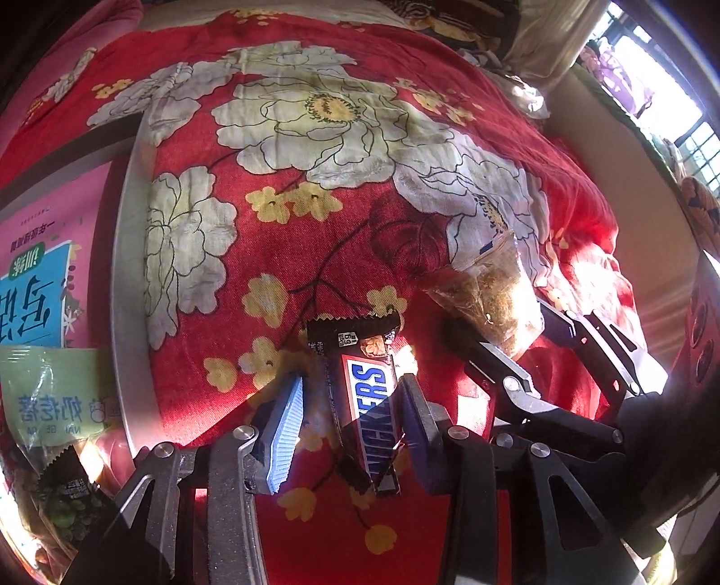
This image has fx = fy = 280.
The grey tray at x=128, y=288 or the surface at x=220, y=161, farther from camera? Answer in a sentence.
Of the two, the grey tray at x=128, y=288 and the surface at x=220, y=161, the farther is the surface at x=220, y=161.
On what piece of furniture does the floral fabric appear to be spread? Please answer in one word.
Bed
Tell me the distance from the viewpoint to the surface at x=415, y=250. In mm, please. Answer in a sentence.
The distance from the camera to the surface at x=415, y=250 comes out to 135 mm.
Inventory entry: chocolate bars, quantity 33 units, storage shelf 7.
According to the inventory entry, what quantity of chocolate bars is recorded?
33 units
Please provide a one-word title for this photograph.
Snacks
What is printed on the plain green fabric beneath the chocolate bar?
The fabric is not plain green; it is red with a floral pattern.
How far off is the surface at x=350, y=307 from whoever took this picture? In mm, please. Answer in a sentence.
From the lens, the surface at x=350, y=307 is about 122 mm away.
